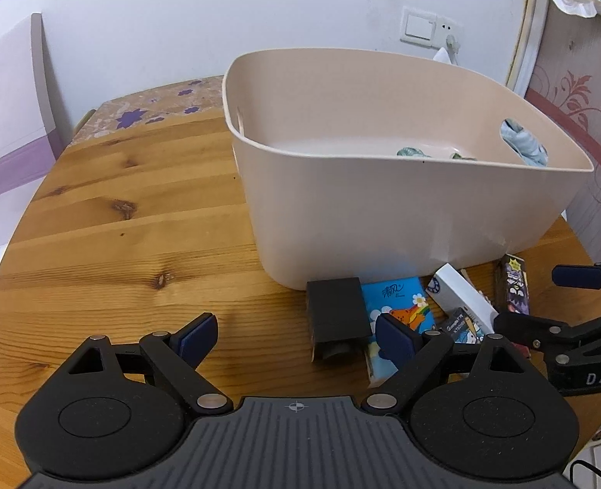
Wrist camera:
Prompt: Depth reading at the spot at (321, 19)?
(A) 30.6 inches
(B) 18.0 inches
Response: (B) 18.0 inches

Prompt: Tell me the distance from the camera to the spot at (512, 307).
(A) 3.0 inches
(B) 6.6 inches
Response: (B) 6.6 inches

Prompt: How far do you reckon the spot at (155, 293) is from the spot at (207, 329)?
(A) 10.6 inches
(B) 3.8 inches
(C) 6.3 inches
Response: (B) 3.8 inches

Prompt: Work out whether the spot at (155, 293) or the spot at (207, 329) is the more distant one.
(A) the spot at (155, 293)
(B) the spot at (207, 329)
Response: (A) the spot at (155, 293)

